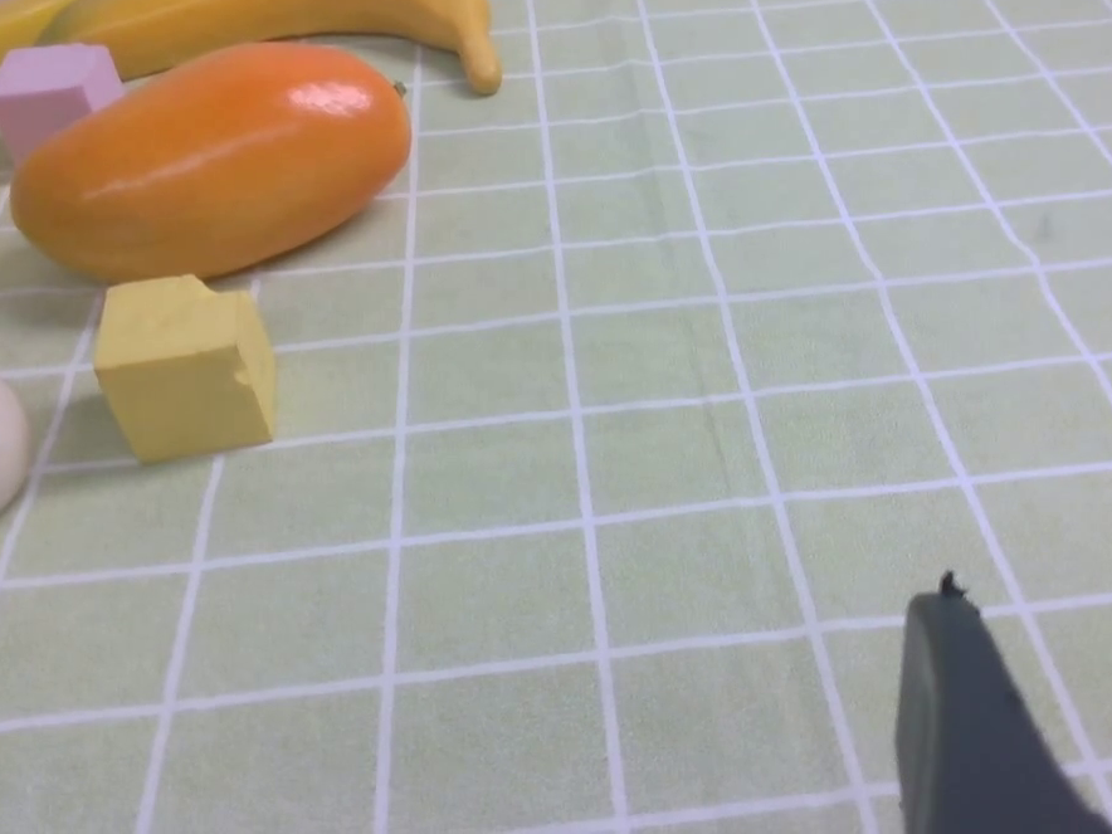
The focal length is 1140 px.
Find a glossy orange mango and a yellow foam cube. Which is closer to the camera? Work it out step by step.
Glossy orange mango: pixel (248, 150), depth ~ 34.6 cm
Yellow foam cube: pixel (186, 372), depth ~ 29.2 cm
Depths: 29.2 < 34.6
Answer: yellow foam cube
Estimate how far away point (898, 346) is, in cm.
32.9
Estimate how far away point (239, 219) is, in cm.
34.9
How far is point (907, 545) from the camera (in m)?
0.279
